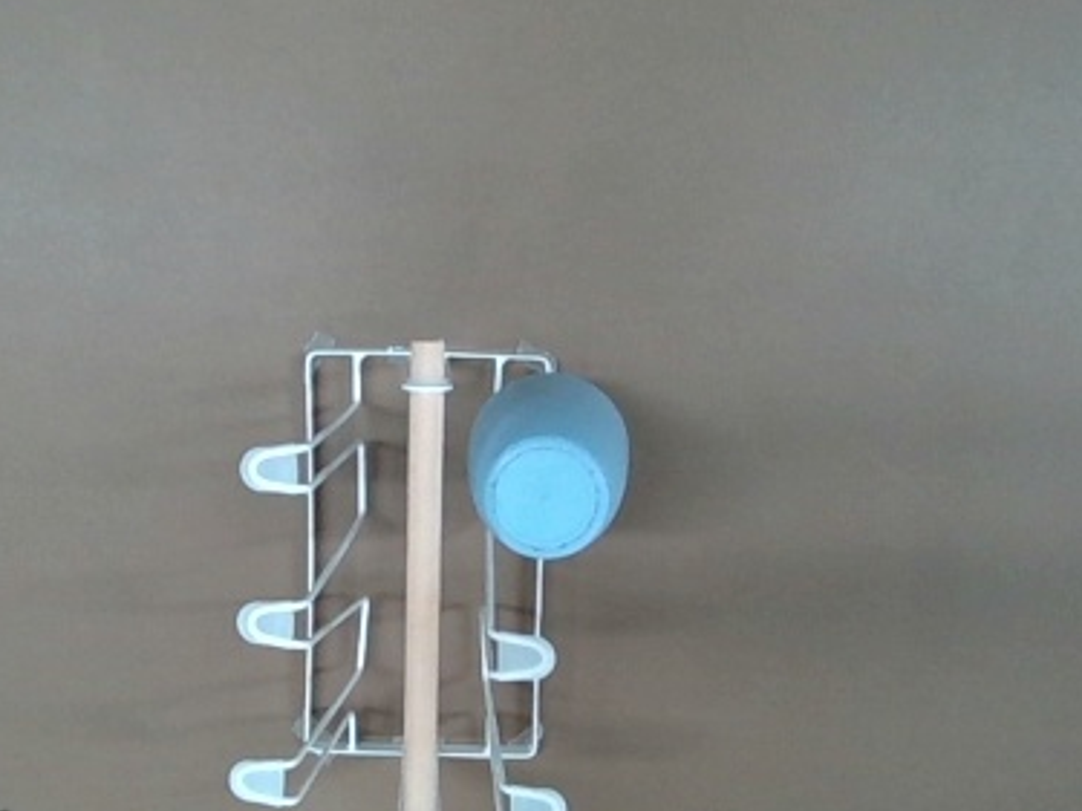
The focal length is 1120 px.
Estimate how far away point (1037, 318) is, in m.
0.597
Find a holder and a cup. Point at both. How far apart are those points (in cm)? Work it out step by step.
Holder: pixel (414, 627), depth ≈ 45.6 cm
Cup: pixel (549, 466), depth ≈ 45.5 cm
Gap across the image ≈ 8.6 cm
Depth gap = 45.6 − 45.5 = 0.1 cm
Distance = √(gap across the image² + depth gap²) = √(8.6² + 0.1²) = 8.6 cm
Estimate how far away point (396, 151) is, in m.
0.594
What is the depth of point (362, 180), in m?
0.597
